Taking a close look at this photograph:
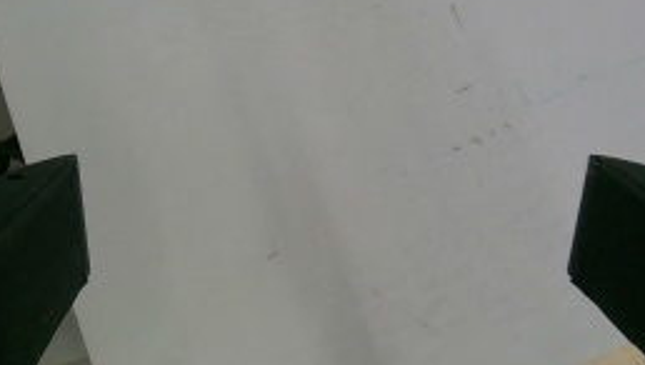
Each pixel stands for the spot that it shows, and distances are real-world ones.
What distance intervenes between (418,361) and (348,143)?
0.360ft

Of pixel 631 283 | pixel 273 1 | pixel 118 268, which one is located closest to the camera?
pixel 631 283

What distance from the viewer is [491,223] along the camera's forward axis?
0.914 feet

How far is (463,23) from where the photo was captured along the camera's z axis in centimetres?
29.0

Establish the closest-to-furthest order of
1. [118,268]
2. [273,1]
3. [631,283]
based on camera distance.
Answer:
[631,283]
[118,268]
[273,1]

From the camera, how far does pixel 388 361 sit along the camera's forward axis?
0.267 meters

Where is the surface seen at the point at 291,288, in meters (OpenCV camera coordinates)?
(-0.016, 0.051, 0.268)

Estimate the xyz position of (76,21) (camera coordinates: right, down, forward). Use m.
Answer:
(-0.132, -0.087, 0.277)

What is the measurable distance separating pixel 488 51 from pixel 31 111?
242 mm

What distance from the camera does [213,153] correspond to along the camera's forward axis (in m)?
0.273

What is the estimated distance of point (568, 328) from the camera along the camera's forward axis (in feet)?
0.901

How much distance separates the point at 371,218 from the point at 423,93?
7.0 cm

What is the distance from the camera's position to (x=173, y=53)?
0.278 meters

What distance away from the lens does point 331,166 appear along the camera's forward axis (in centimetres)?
27.7

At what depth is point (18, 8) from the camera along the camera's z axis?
27.5 centimetres

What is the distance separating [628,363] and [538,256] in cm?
6.3

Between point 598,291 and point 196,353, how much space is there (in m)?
0.208

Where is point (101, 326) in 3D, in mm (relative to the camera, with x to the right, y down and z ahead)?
(-108, 70, 260)

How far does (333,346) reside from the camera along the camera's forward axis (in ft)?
0.873

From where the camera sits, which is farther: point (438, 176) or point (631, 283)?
point (438, 176)

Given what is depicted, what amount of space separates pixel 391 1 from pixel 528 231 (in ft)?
0.451

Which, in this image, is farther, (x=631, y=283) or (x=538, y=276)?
(x=538, y=276)

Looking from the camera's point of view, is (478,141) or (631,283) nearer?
(631,283)
